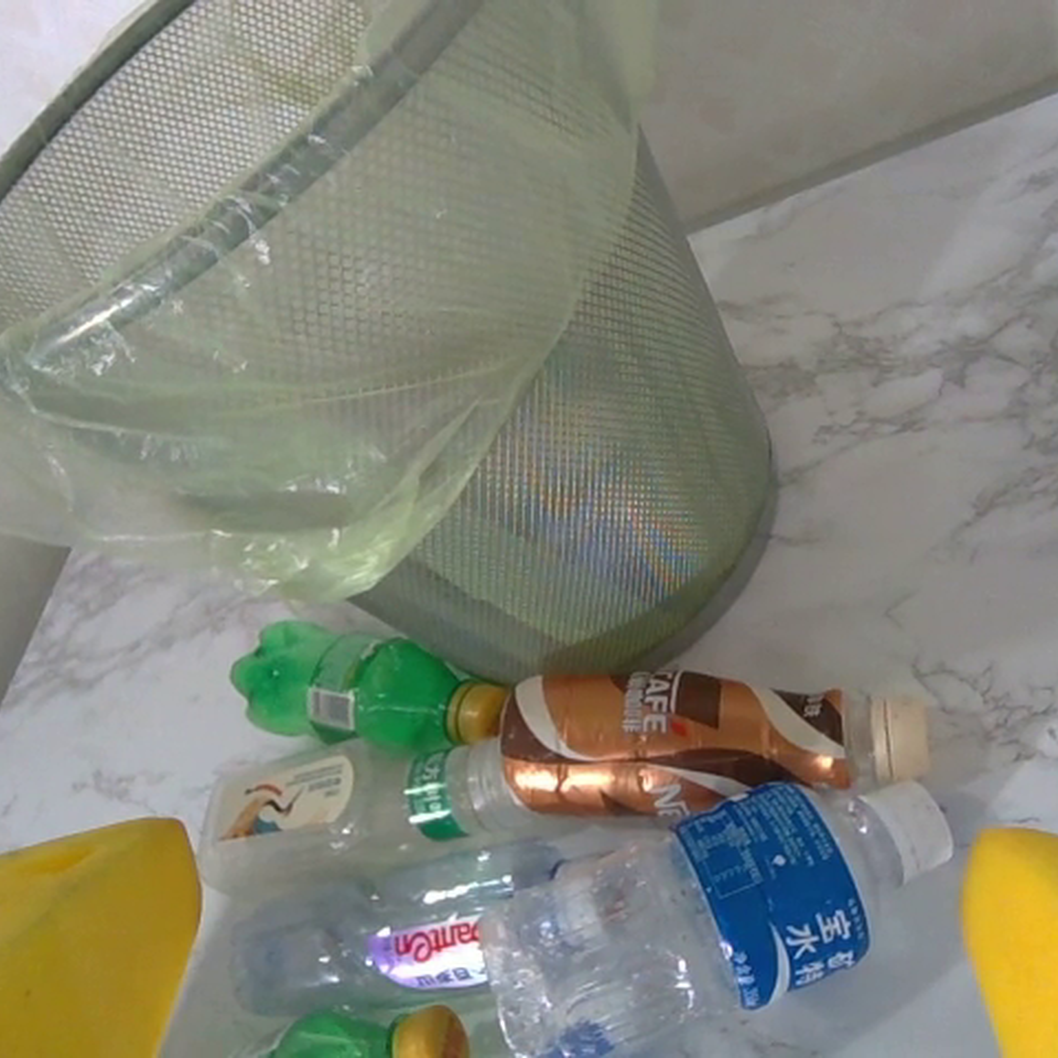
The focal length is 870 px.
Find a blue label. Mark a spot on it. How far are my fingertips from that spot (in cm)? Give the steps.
Where the fingertips would meet: pixel (580, 871), depth ≈ 9.3 cm
Blue label: pixel (774, 871), depth ≈ 27.3 cm
Forward = object depth − fingertip depth = 27.3 − 9.3 = 18.0 cm
Right of the fingertips ≈ 6.3 cm
Down from the fingertips ≈ 7.0 cm
Straight-line distance = √(forward² + right² + down²) = √(18.0² + 6.3² + 7.0²) = 20.3 cm
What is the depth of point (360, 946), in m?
0.353
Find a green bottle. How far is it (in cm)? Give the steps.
Pixel: (314, 682)
Opposite edges: (360, 734), (376, 636)
Size in the image = √((376 − 360)² + (734 − 636)²) = 99 px
True size ≈ 4.9 cm
Distance from the camera = focal length × true size / size in the image = 870 × 4.9 / 99 = 43.1 cm
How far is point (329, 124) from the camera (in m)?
0.191
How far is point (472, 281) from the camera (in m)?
0.234
